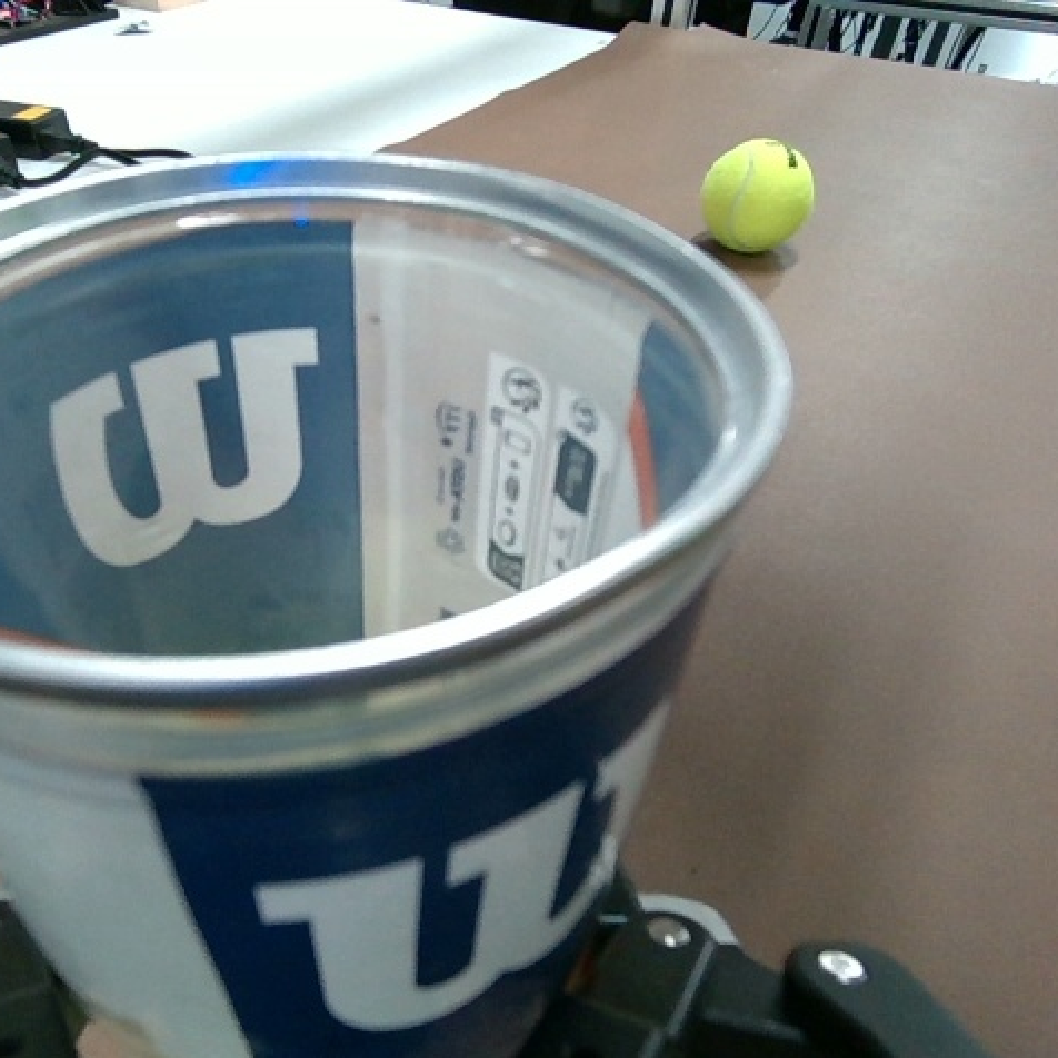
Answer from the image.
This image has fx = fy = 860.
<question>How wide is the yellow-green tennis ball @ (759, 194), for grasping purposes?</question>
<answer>2.6 in</answer>
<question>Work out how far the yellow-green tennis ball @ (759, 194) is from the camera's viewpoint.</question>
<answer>20.6 in</answer>
